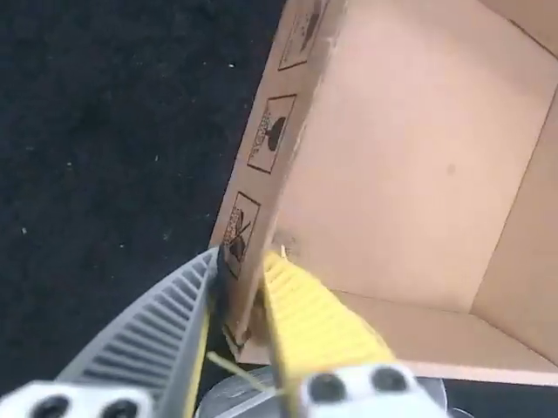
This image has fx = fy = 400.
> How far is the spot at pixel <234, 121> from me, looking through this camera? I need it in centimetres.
14.2 centimetres
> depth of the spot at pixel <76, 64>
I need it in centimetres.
12.2 centimetres
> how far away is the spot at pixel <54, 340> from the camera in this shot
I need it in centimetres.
13.4 centimetres
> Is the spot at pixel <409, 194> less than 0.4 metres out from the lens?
Yes
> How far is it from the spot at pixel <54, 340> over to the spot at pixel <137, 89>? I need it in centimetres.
8.8 centimetres
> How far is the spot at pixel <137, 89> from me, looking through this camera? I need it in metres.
0.129 metres
